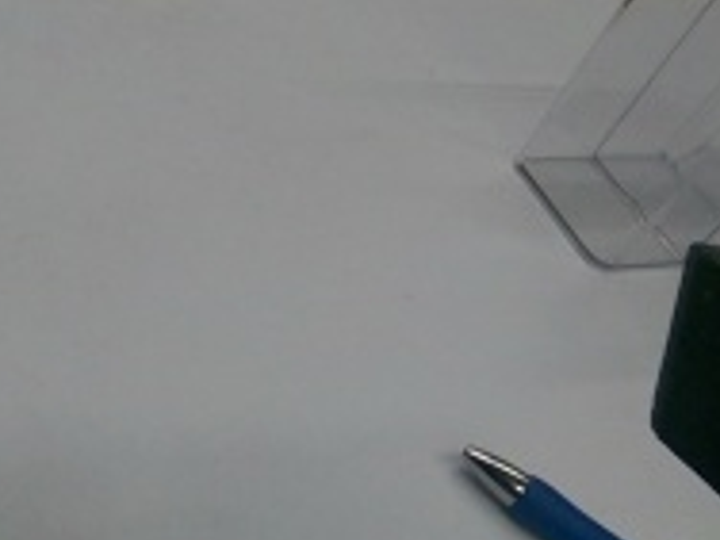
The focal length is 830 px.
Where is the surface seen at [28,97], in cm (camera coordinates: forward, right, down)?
(26.0, -10.9, -5.7)

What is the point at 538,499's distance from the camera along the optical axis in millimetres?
219

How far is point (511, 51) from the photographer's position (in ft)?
1.353

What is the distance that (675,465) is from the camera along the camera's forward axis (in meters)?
0.262

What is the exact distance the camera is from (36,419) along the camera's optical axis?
18.5 cm

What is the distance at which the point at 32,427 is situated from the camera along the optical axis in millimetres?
183

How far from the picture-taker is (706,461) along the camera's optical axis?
10.0cm

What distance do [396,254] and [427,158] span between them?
6.0cm

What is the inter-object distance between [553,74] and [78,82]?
0.230 m

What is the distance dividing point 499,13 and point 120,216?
26.7cm

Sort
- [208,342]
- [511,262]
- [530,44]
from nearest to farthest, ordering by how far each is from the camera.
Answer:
1. [208,342]
2. [511,262]
3. [530,44]

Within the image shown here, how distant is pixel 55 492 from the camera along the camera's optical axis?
17.5cm

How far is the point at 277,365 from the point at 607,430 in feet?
0.332

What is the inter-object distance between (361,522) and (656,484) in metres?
0.096

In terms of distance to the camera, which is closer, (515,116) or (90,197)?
(90,197)

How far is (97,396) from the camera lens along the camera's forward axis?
196 millimetres

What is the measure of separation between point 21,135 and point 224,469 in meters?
0.126

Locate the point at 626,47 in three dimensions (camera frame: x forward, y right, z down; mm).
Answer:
(294, 85, -73)

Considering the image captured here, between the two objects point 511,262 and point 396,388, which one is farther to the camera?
point 511,262

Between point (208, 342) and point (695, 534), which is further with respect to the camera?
point (695, 534)

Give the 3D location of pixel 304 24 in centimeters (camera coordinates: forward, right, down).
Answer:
(35.9, -2.5, -10.6)

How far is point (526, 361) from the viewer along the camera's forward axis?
26.7 centimetres

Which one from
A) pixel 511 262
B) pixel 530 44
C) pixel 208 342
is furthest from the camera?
pixel 530 44
